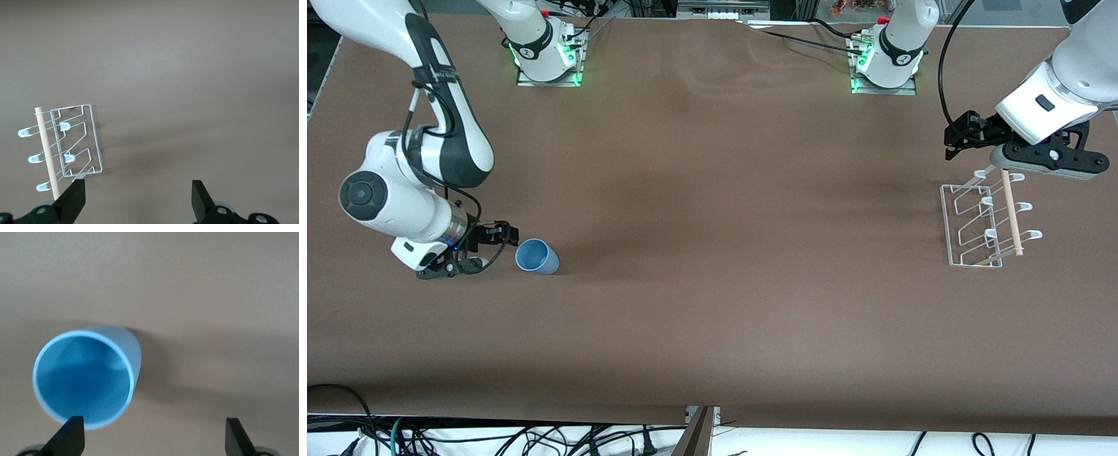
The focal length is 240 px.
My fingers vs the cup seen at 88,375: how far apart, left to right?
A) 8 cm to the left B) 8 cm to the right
A)
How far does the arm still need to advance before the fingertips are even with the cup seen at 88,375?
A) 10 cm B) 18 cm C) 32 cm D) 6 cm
A)
